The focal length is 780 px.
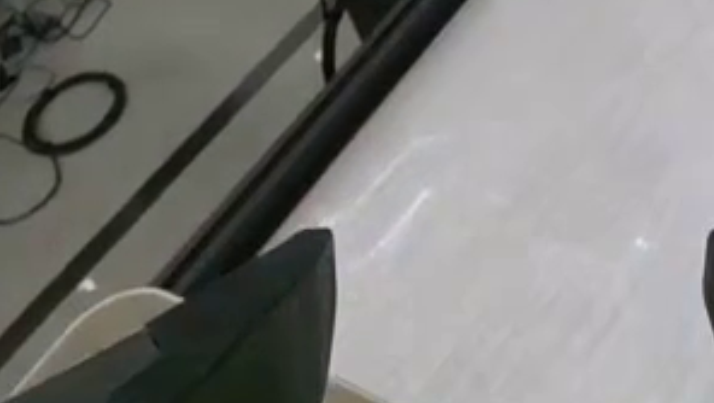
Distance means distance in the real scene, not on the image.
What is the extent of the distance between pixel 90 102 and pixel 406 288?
1.96 meters

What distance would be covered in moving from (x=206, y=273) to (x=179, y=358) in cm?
29.0

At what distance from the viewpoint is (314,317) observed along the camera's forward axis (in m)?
0.09

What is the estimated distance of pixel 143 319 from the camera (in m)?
0.26

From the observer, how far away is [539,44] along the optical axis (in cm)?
38.6

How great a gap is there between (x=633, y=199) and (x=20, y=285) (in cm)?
169.0

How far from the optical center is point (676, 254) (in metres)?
0.29

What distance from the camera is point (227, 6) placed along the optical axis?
86.53 inches

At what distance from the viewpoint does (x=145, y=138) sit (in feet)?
6.37

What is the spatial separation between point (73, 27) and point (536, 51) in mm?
2279

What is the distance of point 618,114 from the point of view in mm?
339

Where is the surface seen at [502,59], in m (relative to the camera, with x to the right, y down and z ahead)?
(0.075, -0.072, 0.389)

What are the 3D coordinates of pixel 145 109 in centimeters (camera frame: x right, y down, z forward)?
(-51.9, -23.3, 202.2)

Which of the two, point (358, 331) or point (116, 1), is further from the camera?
point (116, 1)

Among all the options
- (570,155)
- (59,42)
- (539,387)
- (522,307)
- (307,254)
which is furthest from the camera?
(59,42)

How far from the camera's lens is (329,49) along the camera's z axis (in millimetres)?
1431

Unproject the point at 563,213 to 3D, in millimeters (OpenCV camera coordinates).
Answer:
(86, 5, 319)

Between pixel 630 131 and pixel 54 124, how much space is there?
2014 millimetres

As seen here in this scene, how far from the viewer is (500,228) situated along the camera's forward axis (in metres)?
0.33

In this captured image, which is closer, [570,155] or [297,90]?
[570,155]

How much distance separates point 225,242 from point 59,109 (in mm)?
1955

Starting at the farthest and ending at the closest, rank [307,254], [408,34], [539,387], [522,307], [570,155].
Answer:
1. [408,34]
2. [570,155]
3. [522,307]
4. [539,387]
5. [307,254]

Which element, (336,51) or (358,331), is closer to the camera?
(358,331)
